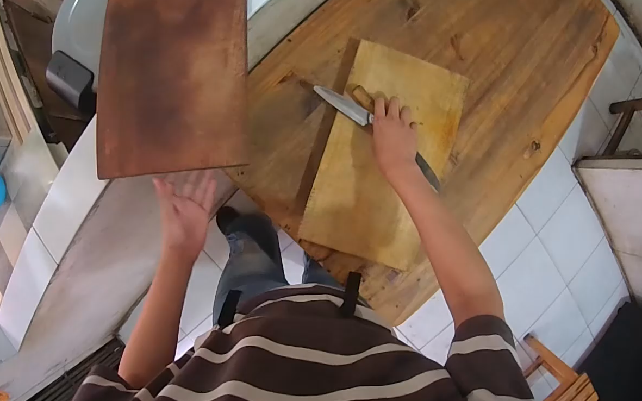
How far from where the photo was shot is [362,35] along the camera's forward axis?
0.630m

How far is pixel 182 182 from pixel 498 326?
51.5 cm

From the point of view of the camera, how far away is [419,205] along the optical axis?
18.31 inches

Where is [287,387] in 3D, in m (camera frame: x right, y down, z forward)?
(-0.030, 0.178, 0.282)

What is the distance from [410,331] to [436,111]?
120.5cm

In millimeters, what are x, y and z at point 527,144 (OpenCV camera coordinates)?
(466, -122, 644)

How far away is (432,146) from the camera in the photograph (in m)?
0.613

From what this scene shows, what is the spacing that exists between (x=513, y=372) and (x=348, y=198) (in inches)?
16.79

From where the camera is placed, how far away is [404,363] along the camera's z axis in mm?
332

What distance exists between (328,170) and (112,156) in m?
0.391

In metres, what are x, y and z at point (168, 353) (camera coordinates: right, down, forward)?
(-0.219, 0.226, 0.416)

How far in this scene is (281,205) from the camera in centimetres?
65.9

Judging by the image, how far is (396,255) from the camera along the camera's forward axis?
62.8 centimetres

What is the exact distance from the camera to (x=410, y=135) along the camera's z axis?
0.544m

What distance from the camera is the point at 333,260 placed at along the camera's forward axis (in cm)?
67.8

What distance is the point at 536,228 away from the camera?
1443 millimetres
